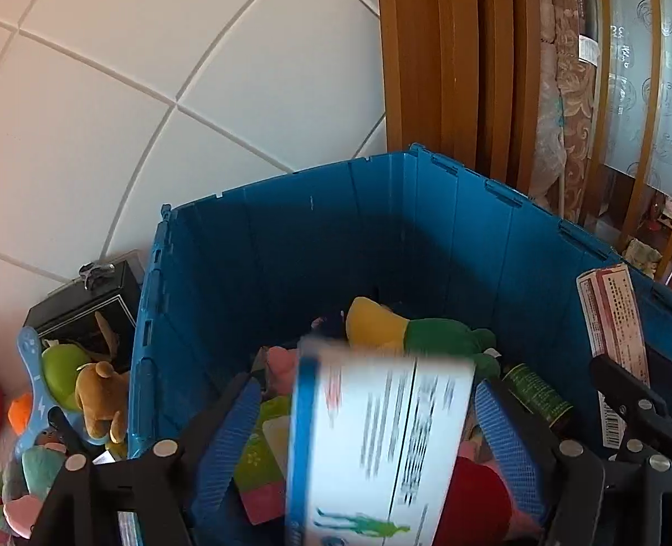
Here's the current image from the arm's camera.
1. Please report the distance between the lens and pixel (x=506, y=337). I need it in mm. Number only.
396
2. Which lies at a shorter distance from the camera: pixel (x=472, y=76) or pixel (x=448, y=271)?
pixel (x=448, y=271)
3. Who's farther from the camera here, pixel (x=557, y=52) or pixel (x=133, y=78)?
pixel (x=557, y=52)
